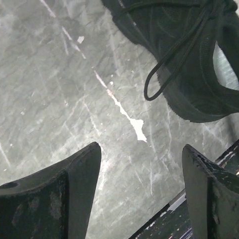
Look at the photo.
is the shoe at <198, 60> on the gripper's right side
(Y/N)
Y

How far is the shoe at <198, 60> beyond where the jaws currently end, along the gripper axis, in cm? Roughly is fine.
9

